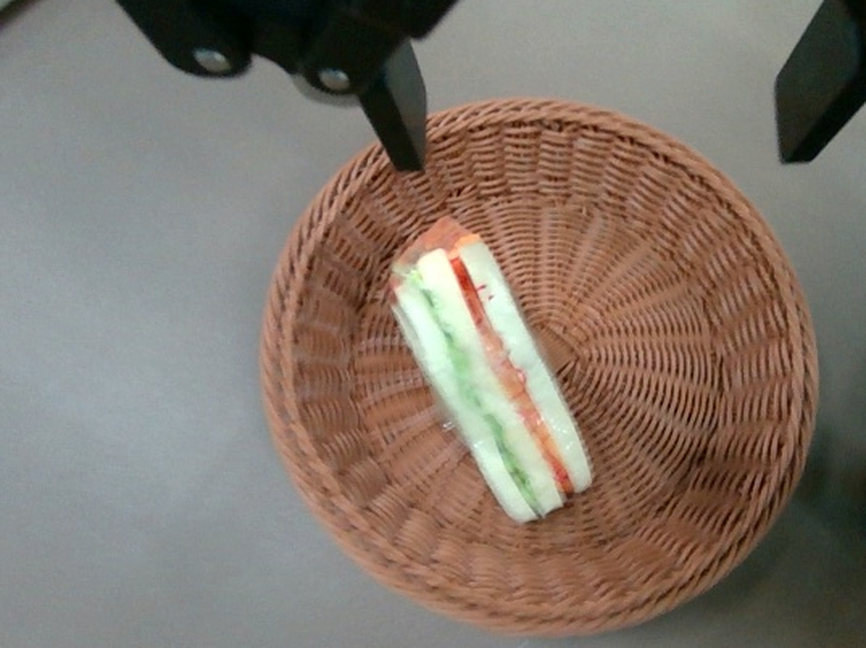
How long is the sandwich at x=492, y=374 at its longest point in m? 0.148 m
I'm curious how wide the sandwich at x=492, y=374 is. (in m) 0.049 m
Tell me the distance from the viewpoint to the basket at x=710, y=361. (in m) 0.375 m
